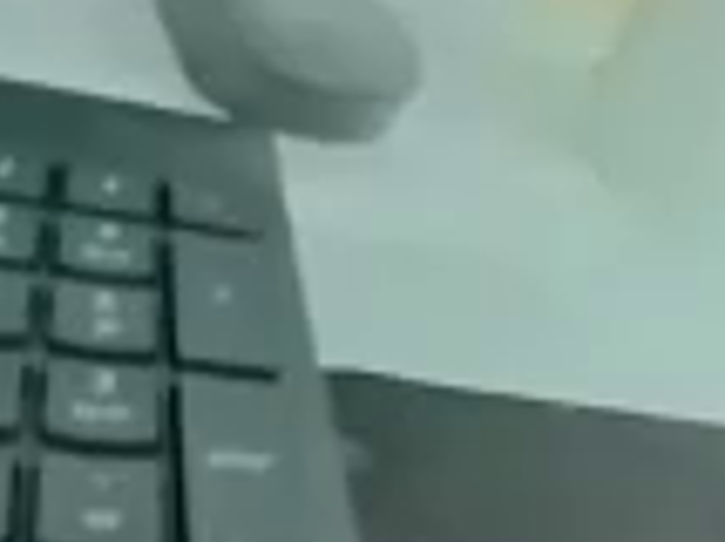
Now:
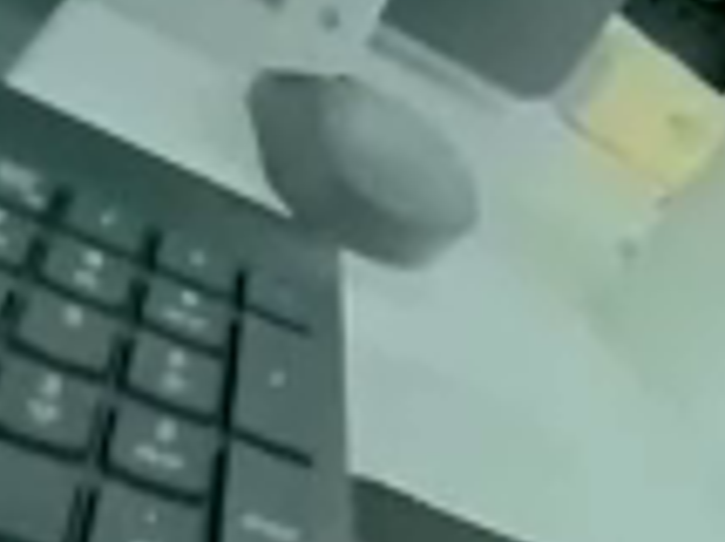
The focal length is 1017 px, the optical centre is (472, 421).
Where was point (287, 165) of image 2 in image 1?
[209, 63]
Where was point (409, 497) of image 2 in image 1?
[395, 379]
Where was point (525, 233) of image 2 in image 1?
[481, 74]
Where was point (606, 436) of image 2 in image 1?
[605, 270]
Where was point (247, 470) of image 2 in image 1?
[203, 403]
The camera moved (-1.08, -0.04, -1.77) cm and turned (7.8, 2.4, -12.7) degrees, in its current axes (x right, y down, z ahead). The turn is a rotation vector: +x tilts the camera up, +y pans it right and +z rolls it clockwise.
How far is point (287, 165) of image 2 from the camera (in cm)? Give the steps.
In image 1: (209, 63)
Lens distortion: too large to triangulate
Depth by eye: about 29.1 cm
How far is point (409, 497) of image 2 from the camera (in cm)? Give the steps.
In image 1: (395, 379)
Lens distortion: small
Without the rotation = (395, 379) rotated by (-7.8, -2.4, 12.7) degrees = (348, 496)
Disparity in x = 348 - 409 = -61 px
Pixels from centre = 348 - 472 = -124 px
Depth = (focal length * move right - pixels from centre * move ahead) / disparity = (1017 * (-1.08) - (-124) * (-1.77)) / (-61) = (-1098.36 - 219.48) / (-61) = -1317.84 / (-61) = 21.6 cm
